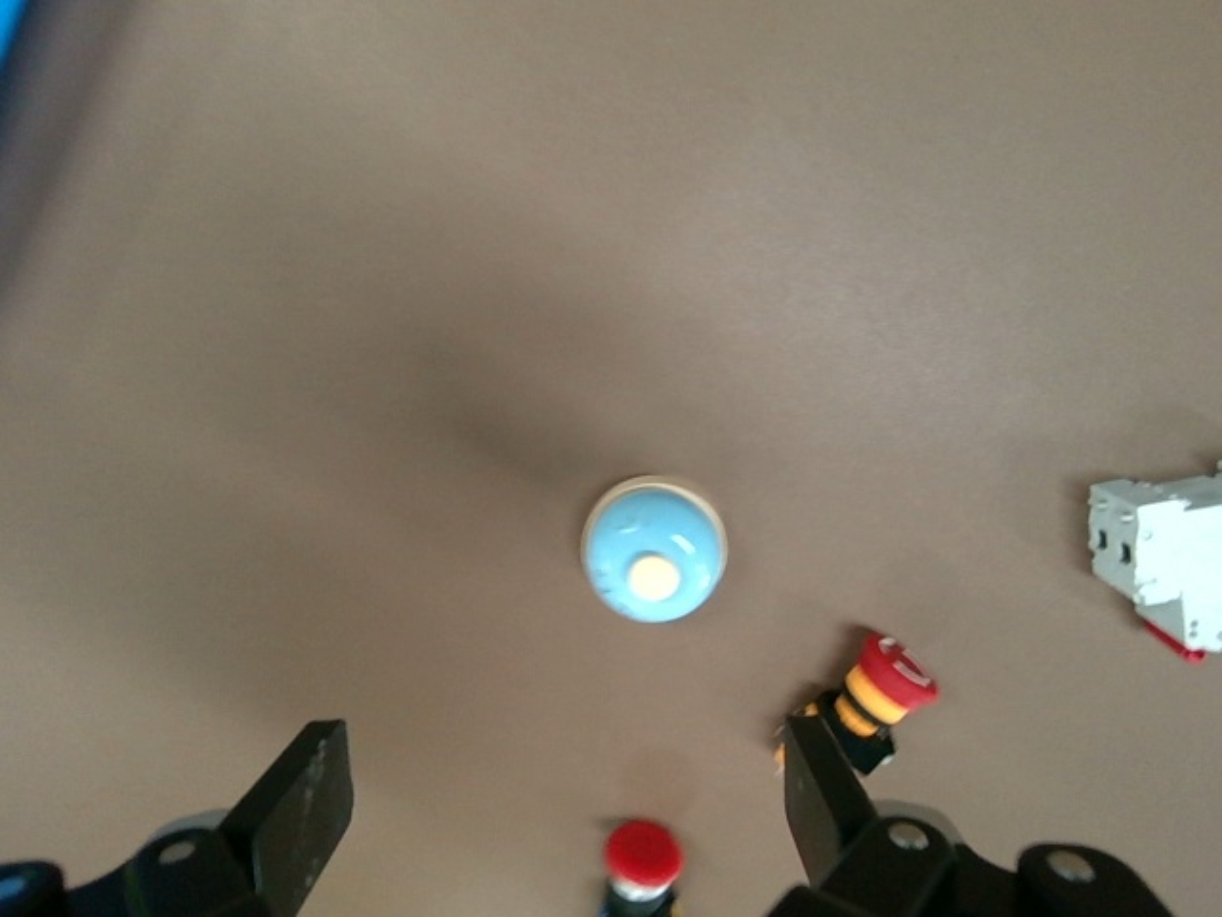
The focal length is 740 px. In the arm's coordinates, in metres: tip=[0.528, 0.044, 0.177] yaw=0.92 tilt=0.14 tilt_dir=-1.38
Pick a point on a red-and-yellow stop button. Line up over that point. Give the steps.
Red-and-yellow stop button: at (883, 682)
Going straight down, the gripper lands at: (618, 530)
Offset right in the image ≈ 0.114 m
Offset up in the image ≈ -0.069 m
Image right, in the arm's axes = (cos(yaw), sin(yaw)) = (cos(0.92), sin(0.92)) = (0.606, 0.796)
Image up, in the arm's axes = (-sin(yaw), cos(yaw)) = (-0.796, 0.606)
Move = offset right * image right + offset up * image up = 0.114 * (0.606, 0.796) + (-0.069) * (-0.796, 0.606) = (0.124, 0.049) m
Goal = tip + move = (0.528, 0.044) + (0.124, 0.049) = (0.652, 0.093) m
Length of the move = sqrt(0.124^2 + 0.049^2) = 0.133 m
Lined up before the move (within 0.02 m)? 0.133 >= 0.02, so no
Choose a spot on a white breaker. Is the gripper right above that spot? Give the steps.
White breaker: at (1161, 556)
Going straight down, the gripper lands at: (618, 530)
Offset right in the image ≈ 0.216 m
Offset up in the image ≈ -0.008 m
Image right, in the arm's axes = (cos(yaw), sin(yaw)) = (cos(0.92), sin(0.92)) = (0.606, 0.796)
Image up, in the arm's axes = (-sin(yaw), cos(yaw)) = (-0.796, 0.606)
Move = offset right * image right + offset up * image up = 0.216 * (0.606, 0.796) + (-0.008) * (-0.796, 0.606) = (0.137, 0.167) m
Goal = tip + move = (0.528, 0.044) + (0.137, 0.167) = (0.665, 0.211) m
Length of the move = sqrt(0.137^2 + 0.167^2) = 0.216 m
Lined up (within 0.02 m)? 0.216 >= 0.02, so no
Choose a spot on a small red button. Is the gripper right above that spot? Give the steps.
Small red button: at (642, 854)
Going straight down, the gripper lands at: (618, 530)
Offset right in the image ≈ 0.010 m
Offset up in the image ≈ -0.171 m
Image right, in the arm's axes = (cos(yaw), sin(yaw)) = (cos(0.92), sin(0.92)) = (0.606, 0.796)
Image up, in the arm's axes = (-sin(yaw), cos(yaw)) = (-0.796, 0.606)
Move = offset right * image right + offset up * image up = 0.010 * (0.606, 0.796) + (-0.171) * (-0.796, 0.606) = (0.142, -0.096) m
Goal = tip + move = (0.528, 0.044) + (0.142, -0.096) = (0.670, -0.052) m
Length of the move = sqrt(0.142^2 + (-0.096)^2) = 0.171 m
Lined up (within 0.02 m)? 0.171 >= 0.02, so no
